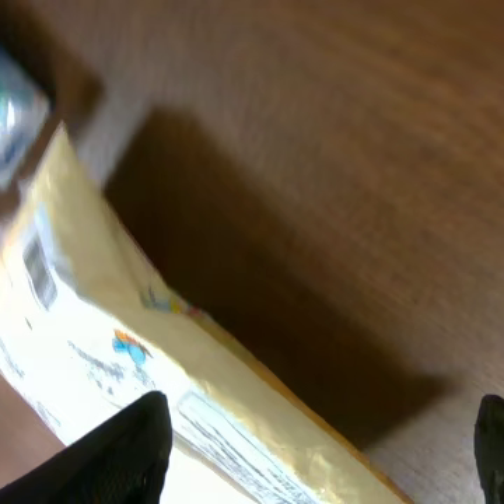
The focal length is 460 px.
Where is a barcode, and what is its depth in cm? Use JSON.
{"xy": [34, 256], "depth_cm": 16.0}
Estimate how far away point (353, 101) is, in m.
0.164
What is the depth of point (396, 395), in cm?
18.6
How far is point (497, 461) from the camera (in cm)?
8.3
